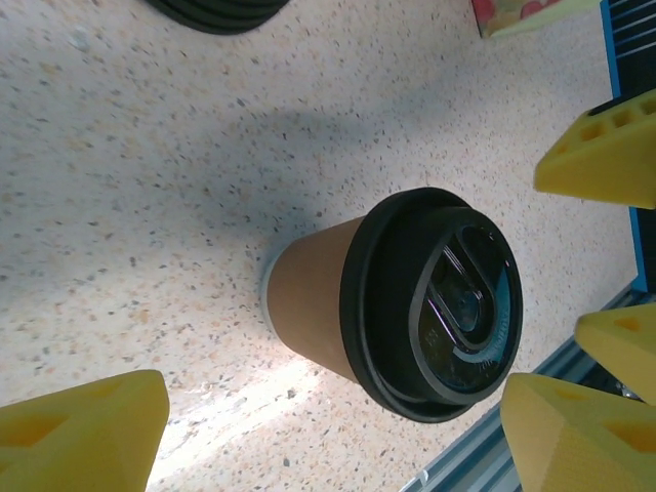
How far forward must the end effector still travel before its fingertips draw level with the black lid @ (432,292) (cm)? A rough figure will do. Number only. 4
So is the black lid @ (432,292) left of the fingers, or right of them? right
